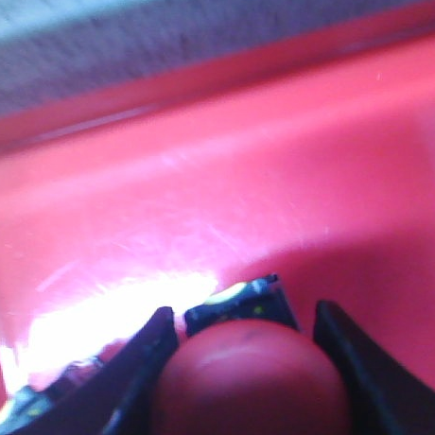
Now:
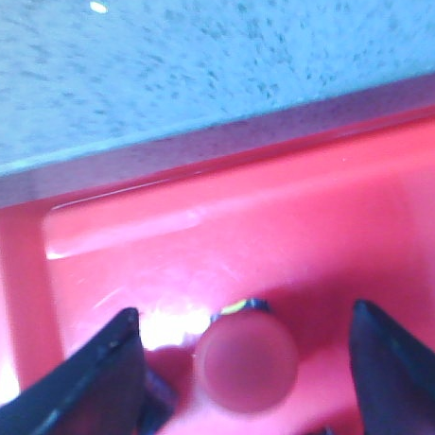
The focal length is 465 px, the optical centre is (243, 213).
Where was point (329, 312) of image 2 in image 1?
[359, 289]
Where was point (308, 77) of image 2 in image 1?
out of view
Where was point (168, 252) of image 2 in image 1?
[137, 213]
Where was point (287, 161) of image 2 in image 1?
[297, 81]
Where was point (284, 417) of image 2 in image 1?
hidden
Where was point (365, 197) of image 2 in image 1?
[408, 128]
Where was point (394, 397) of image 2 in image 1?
on the gripper
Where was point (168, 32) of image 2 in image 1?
out of view
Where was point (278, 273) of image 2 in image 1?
[288, 238]
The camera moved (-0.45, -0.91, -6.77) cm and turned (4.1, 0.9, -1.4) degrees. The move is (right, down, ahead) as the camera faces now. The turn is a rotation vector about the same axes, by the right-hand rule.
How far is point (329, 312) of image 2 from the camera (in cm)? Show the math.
In image 1: (359, 289)
Lens distortion: small
Corrected for the turn = (359, 289) rotated by (-4.1, -0.9, 1.4) degrees = (351, 326)
Parallax in x = 351 - 329 = 22 px
Pixels from centre = 351 - 243 = 108 px
Depth = (focal length × move right - pixels from centre × move ahead) / parallax = (465 × (-0.45) - 108 × (-6.77)) / 22 = (-209.25 - (-731.16)) / 22 = 521.91 / 22 = 23.7 cm
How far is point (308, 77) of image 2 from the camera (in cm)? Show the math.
In image 1: out of view, so can't triangulate
Depth ≈ 15.9 cm
